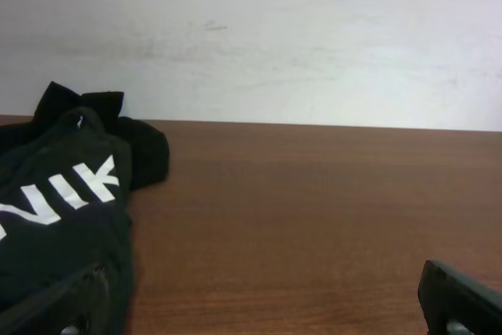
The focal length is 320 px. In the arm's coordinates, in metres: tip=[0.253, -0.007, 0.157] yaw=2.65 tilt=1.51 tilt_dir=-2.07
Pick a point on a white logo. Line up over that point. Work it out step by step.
White logo: pixel (44, 217)
Where the gripper would land: below the picture
Offset right in the picture ~ -0.221 m
Offset up in the picture ~ 0.195 m
Picture right, in the arm's axes = (cos(yaw), sin(yaw)) = (cos(2.65), sin(2.65)) = (-0.882, 0.472)
Picture up, in the arm's axes = (-sin(yaw), cos(yaw)) = (-0.472, -0.882)
Move = offset right * picture right + offset up * picture up = -0.221 * (-0.882, 0.472) + 0.195 * (-0.472, -0.882) = (0.103, -0.276) m
Target = tip + move = (0.253, -0.007) + (0.103, -0.276) = (0.356, -0.283) m
Length of the move = sqrt(0.103**2 + (-0.276)**2) = 0.295 m
Lined up before moving (within 0.02 m)? 0.295 >= 0.02, so no
